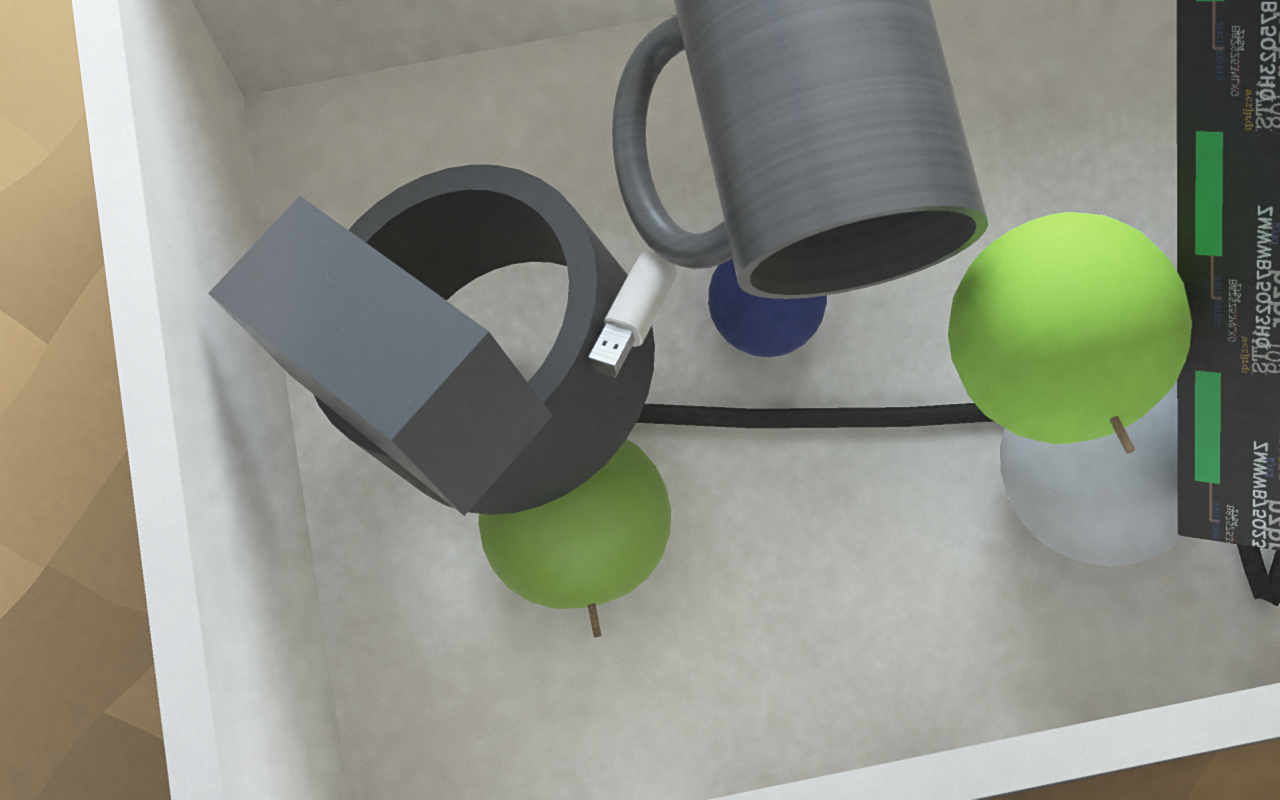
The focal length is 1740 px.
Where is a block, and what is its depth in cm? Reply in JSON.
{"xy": [384, 353], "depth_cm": 43.9}
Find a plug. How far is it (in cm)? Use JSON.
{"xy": [633, 311], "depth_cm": 48.2}
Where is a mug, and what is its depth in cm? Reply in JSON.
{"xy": [809, 143], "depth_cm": 42.4}
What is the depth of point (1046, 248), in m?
0.45
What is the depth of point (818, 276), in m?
0.48
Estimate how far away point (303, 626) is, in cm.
53.5
